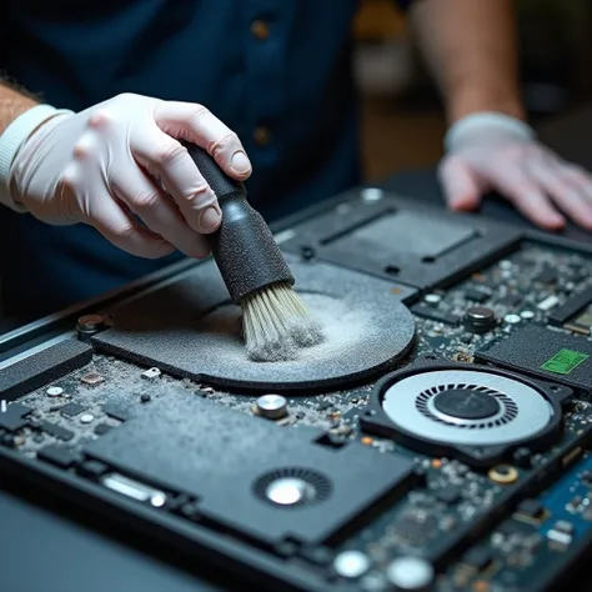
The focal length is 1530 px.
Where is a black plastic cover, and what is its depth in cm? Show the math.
Position in the image: (252, 460)
Edge pixels: (88, 445), (407, 490)
Size in the image = sqrt((407 - 88)^2 + (490 - 445)^2) = 322 px
Real size: about 15.1 cm
Distance = focal length * real size / size in the image = 1530 * 15.1 / 322 = 71.7 cm
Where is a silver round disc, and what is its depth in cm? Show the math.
Position in the image: (461, 430)
Edge pixels: (382, 402), (552, 415)
Size in the image = sqrt((552 - 382)^2 + (415 - 402)^2) = 170 px
Real size: about 8.6 cm
Distance = focal length * real size / size in the image = 1530 * 8.6 / 170 = 77.4 cm
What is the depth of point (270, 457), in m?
0.722
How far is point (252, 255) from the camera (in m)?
0.837
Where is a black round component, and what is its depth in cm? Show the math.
Position in the image: (465, 415)
Edge pixels: (370, 400), (560, 427)
Size in the image = sqrt((560 - 370)^2 + (427 - 400)^2) = 192 px
Real size: about 9.6 cm
Distance = focal length * real size / size in the image = 1530 * 9.6 / 192 = 76.5 cm
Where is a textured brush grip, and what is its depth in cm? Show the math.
Position in the image: (240, 235)
Edge pixels: (197, 146), (261, 287)
Size in the image = sqrt((261 - 197)^2 + (287 - 146)^2) = 155 px
Real size: about 8.5 cm
Distance = focal length * real size / size in the image = 1530 * 8.5 / 155 = 83.9 cm
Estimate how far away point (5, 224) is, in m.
1.105
